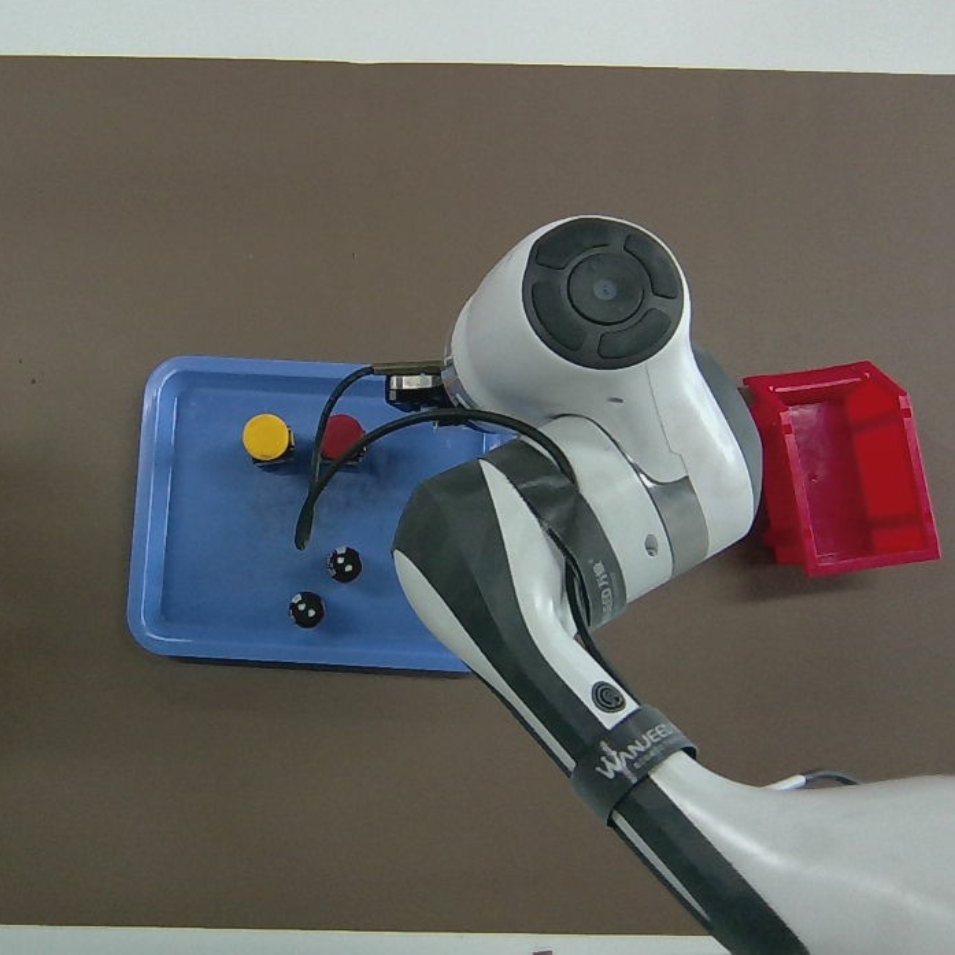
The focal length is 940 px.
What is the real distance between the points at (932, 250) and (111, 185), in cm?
77.3
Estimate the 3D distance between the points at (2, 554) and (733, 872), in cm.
67.8
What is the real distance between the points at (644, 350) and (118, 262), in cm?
60.6
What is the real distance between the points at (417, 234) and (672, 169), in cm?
25.0
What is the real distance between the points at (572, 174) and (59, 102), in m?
0.49
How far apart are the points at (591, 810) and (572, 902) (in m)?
0.08
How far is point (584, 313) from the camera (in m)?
0.40
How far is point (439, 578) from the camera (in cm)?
42.9
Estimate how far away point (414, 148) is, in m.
0.89
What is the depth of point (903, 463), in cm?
78.8
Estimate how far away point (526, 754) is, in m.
0.83
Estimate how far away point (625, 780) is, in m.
0.37
